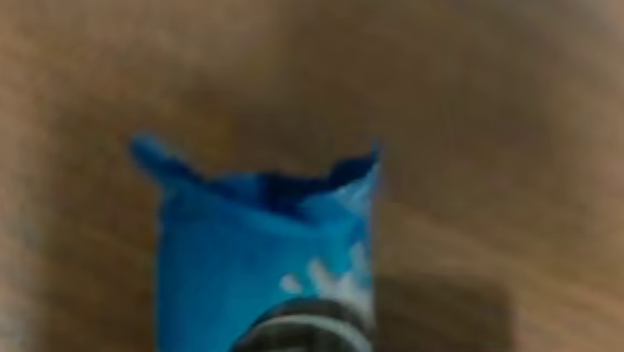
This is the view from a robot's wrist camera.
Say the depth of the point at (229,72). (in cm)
17 centimetres
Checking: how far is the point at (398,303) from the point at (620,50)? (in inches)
4 inches
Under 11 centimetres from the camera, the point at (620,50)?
Nope
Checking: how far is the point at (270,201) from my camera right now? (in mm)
131 millimetres
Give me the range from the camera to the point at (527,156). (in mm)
182 millimetres
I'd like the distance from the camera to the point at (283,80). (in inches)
7 inches
